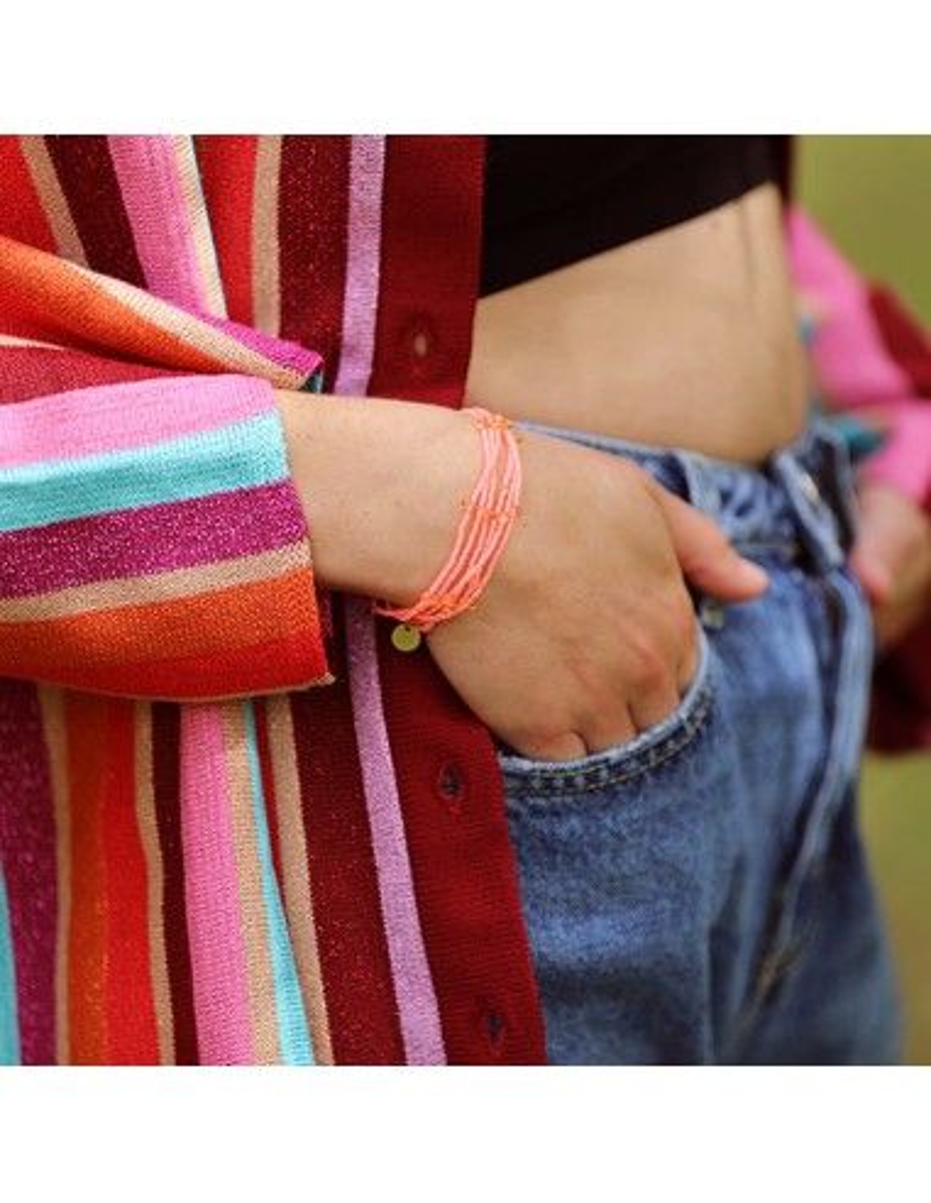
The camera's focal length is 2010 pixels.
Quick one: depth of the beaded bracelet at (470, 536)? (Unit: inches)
21.8 inches.
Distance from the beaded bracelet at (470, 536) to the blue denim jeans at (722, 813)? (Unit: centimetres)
13.6 centimetres.
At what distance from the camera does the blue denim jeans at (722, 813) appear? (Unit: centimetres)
62.6 centimetres.
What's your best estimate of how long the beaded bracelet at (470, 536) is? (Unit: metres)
0.068 metres.
